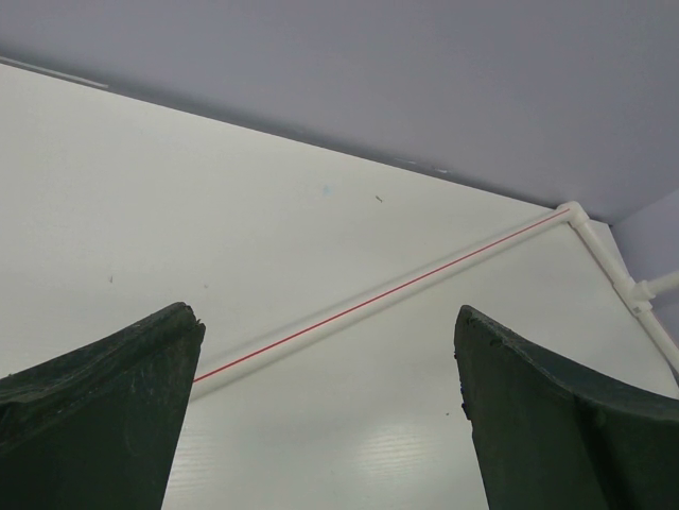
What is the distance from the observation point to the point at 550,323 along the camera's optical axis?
0.706 metres

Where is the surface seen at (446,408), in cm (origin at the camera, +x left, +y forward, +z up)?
(-12.7, 54.6, -18.3)

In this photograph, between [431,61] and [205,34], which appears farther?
[431,61]

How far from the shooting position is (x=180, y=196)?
0.528 meters

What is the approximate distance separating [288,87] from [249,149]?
0.304 ft

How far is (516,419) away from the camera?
0.094m

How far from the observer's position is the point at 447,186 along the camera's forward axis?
756mm

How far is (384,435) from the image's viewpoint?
49.4 cm

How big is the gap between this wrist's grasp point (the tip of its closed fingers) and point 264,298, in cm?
37.2

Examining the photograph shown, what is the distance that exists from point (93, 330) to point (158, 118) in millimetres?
279

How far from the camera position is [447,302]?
2.066ft

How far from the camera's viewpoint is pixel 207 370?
446mm

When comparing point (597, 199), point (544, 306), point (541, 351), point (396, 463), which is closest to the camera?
point (541, 351)

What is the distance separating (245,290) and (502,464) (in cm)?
42.8

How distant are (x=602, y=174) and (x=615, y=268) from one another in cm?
17.6

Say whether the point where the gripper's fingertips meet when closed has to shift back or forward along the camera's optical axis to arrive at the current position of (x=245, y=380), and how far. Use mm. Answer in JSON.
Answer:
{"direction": "forward", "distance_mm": 308}

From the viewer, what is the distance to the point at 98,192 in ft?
1.594

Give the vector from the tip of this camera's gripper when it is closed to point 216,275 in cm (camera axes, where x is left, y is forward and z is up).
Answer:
(12.9, 35.1, -0.4)

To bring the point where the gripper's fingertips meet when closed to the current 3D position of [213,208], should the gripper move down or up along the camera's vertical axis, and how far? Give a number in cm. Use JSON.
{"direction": "up", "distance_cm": 7.2}

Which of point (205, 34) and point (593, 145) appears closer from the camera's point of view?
point (205, 34)

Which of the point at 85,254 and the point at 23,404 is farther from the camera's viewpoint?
the point at 85,254

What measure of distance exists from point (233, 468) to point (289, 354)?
0.124 metres

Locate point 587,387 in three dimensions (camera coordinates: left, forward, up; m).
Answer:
(-0.044, 0.081, -0.023)

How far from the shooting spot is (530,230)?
78.6 centimetres

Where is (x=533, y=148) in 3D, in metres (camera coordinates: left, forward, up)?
(-0.308, 0.733, 0.170)

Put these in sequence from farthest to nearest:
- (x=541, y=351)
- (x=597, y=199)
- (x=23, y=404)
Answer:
(x=597, y=199) → (x=541, y=351) → (x=23, y=404)

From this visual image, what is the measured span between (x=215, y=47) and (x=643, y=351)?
2.697ft
